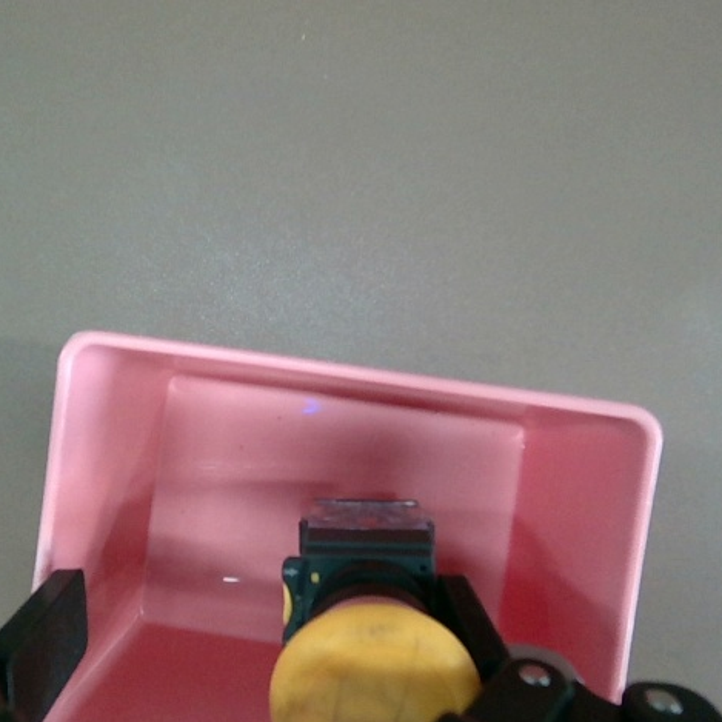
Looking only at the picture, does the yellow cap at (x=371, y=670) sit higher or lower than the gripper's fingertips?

Lower.

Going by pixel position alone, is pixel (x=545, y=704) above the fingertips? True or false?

False.

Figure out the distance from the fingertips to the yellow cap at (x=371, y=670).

2.3 in.

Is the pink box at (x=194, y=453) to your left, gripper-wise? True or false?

True.

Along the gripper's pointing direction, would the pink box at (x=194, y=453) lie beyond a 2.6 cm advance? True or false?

True.

